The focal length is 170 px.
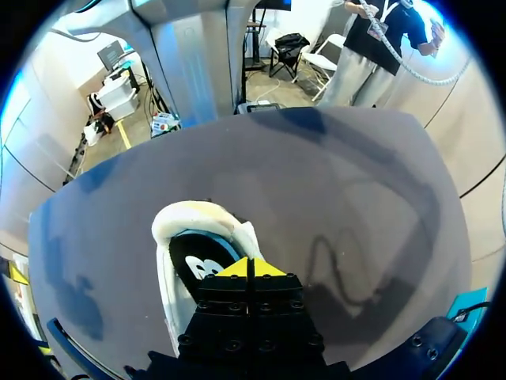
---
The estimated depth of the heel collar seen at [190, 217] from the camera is 8.5 cm.
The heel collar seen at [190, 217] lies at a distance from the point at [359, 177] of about 26.7 cm.
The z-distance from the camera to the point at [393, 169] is 25.1 cm.
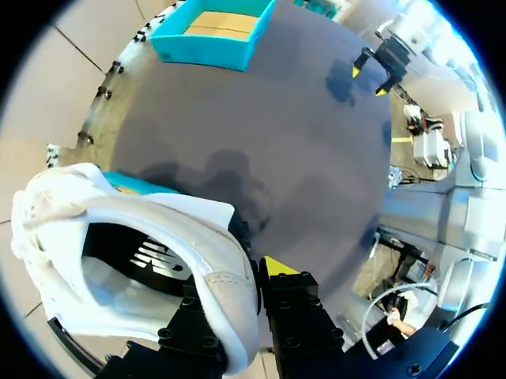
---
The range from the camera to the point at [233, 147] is 43.5 cm.
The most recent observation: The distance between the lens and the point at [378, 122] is 49.0 cm.
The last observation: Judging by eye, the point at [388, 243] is 108.3 cm from the camera.
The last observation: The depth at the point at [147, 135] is 40.0 cm.
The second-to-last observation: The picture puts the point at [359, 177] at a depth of 23.9 cm.
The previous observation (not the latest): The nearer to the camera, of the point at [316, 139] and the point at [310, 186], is the point at [310, 186].
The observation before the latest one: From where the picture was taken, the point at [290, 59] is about 134.2 cm away.
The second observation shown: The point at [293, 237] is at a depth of 47.3 cm.
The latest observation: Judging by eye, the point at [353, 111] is 47.2 cm from the camera.
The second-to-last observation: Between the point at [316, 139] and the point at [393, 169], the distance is 18.7 cm.
